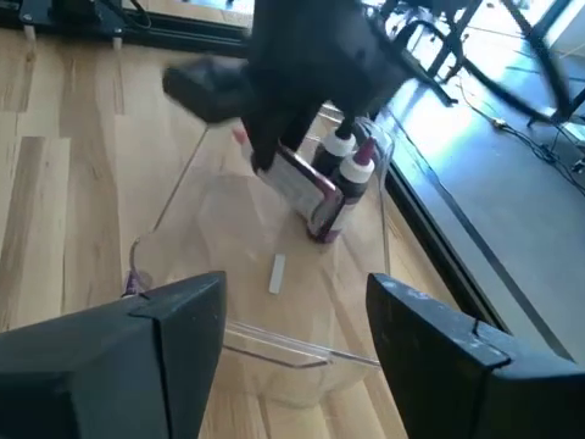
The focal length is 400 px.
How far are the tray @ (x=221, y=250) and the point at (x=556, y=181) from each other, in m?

About 2.94 m.

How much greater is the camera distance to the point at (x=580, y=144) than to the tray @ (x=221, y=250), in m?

About 2.41 m.

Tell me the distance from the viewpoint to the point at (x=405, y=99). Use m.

About 2.80 m.

